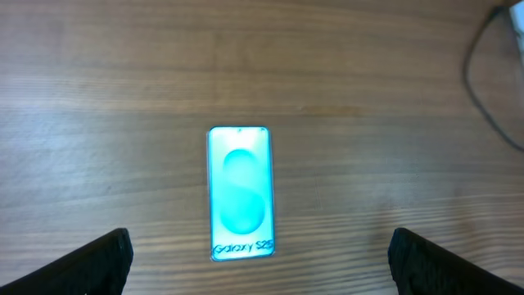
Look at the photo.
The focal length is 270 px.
1. Do you know how wide the phone at [239, 144] is? Give it in centimeters.
Best guess: 7.1 centimeters.
2. What is the longest measurement of the phone at [239, 144]? Give it in centimeters.
It measures roughly 14.3 centimeters.
3. What's the distance from my viewpoint to the phone at [239, 144]? Give it in centimeters.
Close to 30.0 centimeters.
